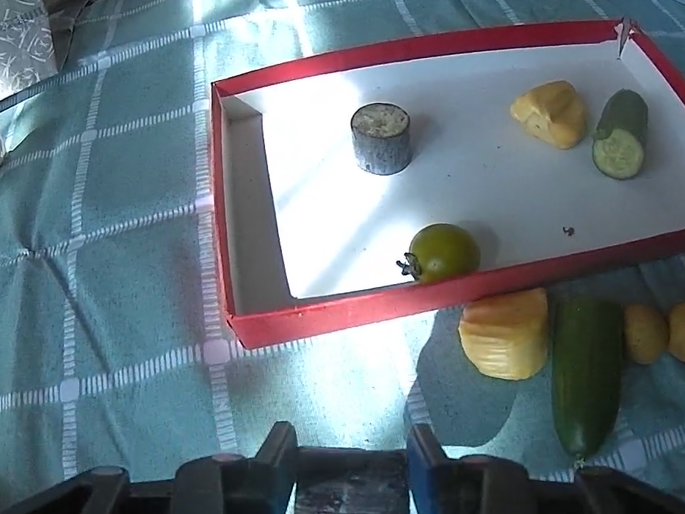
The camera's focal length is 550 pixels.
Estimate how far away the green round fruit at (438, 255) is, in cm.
26.5
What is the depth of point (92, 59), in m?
0.426
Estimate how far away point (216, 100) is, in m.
0.330
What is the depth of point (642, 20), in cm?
40.9
